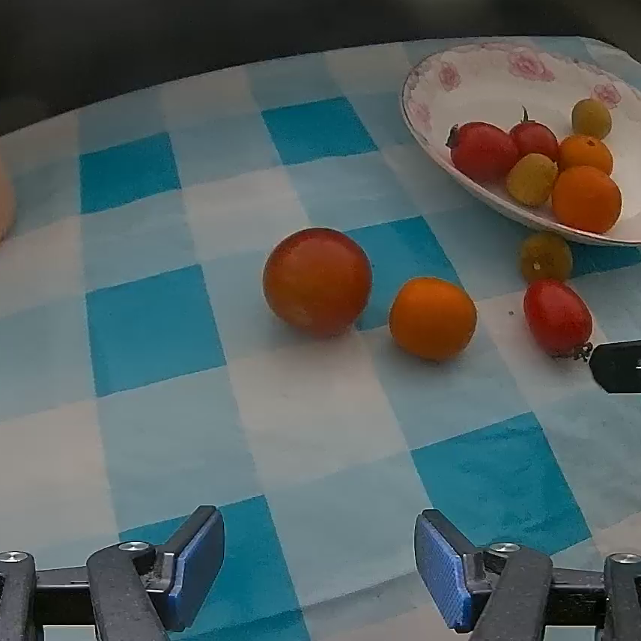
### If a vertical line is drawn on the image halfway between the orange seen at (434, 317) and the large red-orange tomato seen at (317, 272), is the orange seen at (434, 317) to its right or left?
right

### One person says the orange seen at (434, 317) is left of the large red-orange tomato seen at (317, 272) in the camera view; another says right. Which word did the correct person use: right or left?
right

